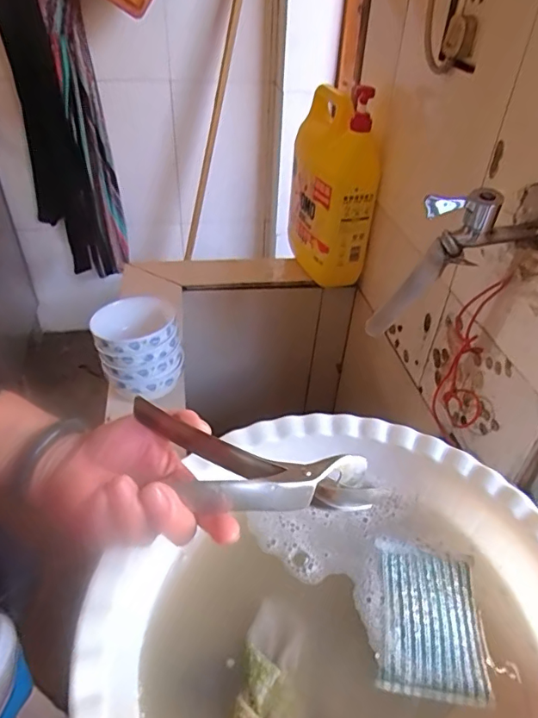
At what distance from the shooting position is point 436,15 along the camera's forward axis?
1.907ft

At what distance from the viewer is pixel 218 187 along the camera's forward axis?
5.885ft

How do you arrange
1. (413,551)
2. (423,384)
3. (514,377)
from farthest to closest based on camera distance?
(423,384) > (514,377) > (413,551)

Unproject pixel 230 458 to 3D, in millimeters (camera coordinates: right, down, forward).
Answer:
(-25, 64, 322)

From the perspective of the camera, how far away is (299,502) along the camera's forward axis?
31.2cm

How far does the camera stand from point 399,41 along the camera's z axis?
0.785 metres

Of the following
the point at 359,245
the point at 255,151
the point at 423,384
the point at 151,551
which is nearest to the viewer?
the point at 151,551

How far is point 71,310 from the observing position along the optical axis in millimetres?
1870

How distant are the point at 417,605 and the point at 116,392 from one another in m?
0.451

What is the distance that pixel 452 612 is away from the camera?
0.414 metres

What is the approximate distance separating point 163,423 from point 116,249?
152.7cm

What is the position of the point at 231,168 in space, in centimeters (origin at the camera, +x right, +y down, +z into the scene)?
(-13.1, -65.8, 173.9)

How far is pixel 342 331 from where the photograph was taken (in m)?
1.050

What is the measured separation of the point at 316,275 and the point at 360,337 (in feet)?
0.591

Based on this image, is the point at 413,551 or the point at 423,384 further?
the point at 423,384

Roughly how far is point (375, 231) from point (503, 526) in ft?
1.878

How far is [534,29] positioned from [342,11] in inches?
36.92

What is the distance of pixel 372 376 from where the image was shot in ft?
3.549

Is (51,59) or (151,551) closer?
(151,551)

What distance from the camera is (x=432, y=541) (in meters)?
0.469

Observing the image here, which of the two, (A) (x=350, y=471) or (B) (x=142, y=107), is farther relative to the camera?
(B) (x=142, y=107)

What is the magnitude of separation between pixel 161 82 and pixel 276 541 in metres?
1.559

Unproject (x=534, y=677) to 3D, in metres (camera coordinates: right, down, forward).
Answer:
(0.207, 0.248, 0.387)
